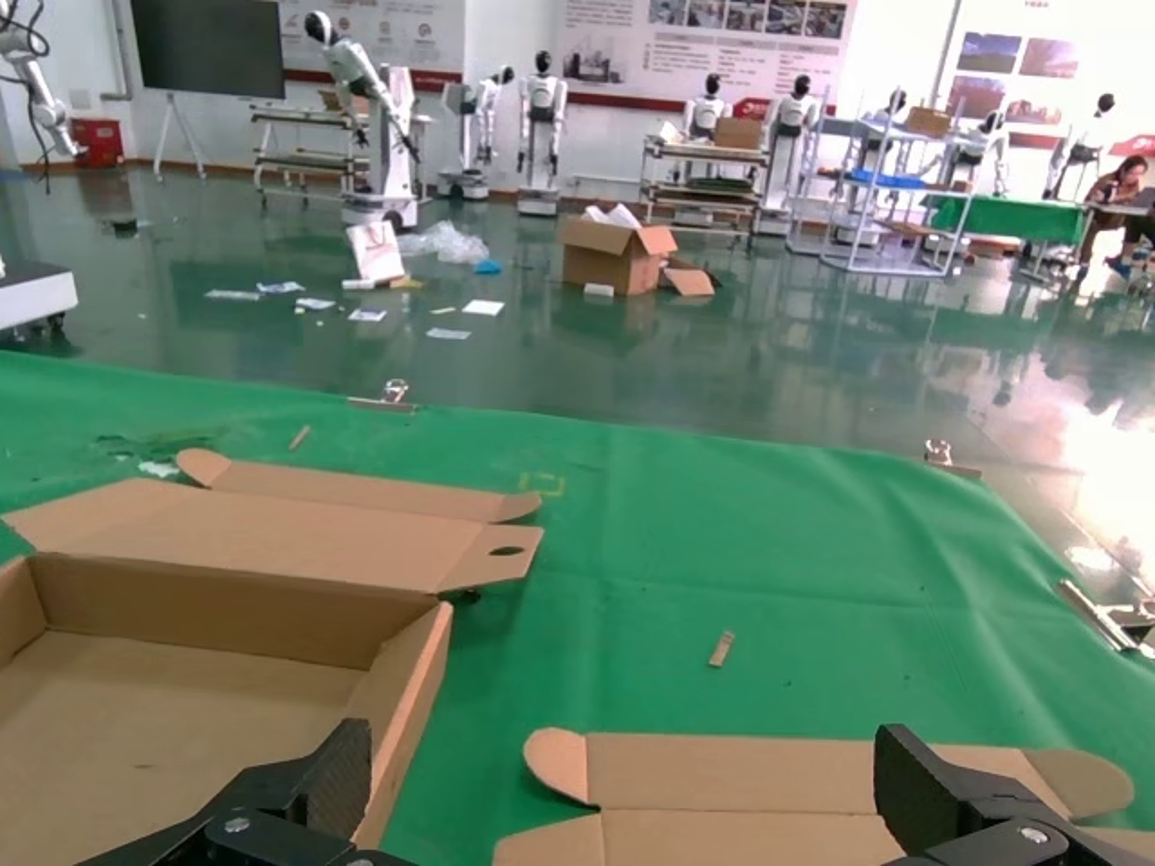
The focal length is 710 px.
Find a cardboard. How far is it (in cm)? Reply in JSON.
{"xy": [619, 257], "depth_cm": 410.0}
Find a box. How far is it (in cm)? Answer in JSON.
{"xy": [735, 134], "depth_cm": 549.3}
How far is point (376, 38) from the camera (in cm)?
563.7
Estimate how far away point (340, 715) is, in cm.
37.4
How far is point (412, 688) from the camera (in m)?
0.324
